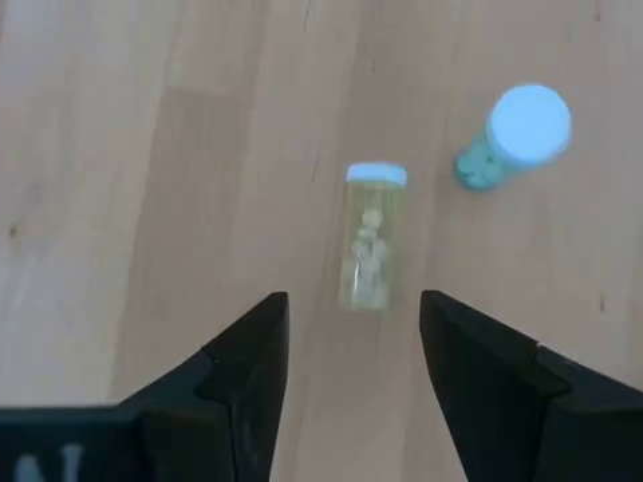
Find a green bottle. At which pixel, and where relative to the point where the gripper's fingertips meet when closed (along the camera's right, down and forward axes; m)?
(512, 138), offset (0.053, -0.053, 0.036)

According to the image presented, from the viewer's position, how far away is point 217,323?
207 millimetres

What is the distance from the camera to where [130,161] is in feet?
0.71

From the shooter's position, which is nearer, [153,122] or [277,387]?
[277,387]

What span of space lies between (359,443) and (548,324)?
0.10 metres

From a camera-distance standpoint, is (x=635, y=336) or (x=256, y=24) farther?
(x=256, y=24)

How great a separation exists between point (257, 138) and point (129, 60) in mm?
81

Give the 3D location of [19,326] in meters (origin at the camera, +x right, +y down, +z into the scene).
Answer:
(-0.151, 0.043, 0.215)

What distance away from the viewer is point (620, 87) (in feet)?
0.66

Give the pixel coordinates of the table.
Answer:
(94, 241)

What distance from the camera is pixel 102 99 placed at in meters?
0.22

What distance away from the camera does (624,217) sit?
197 millimetres

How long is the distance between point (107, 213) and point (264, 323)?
0.546ft

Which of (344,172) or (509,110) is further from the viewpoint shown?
(344,172)

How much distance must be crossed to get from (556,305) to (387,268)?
0.08 metres

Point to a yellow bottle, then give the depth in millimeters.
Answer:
[370, 252], 204 millimeters

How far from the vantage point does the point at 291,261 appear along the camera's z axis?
20.7cm

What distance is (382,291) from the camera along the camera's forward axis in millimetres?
202

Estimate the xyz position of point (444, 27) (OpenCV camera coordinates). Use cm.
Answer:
(6.0, -10.5, 21.1)

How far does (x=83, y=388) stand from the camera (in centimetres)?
20.9
